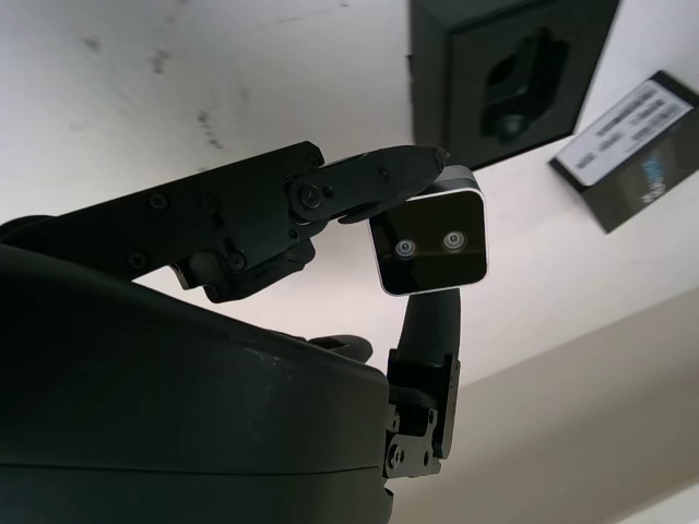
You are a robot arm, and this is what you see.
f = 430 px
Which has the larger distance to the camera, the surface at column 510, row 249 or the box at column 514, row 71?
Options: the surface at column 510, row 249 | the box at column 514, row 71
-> the surface at column 510, row 249
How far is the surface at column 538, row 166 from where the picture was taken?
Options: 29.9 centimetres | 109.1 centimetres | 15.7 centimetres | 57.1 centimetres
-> 29.9 centimetres
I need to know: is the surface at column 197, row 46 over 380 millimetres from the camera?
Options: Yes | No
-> No
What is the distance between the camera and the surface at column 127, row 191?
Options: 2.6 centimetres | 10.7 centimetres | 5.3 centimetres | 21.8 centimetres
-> 21.8 centimetres
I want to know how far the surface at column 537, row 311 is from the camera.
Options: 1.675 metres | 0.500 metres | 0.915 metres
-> 0.500 metres
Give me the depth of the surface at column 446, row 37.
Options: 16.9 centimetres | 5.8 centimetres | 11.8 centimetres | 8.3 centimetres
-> 16.9 centimetres
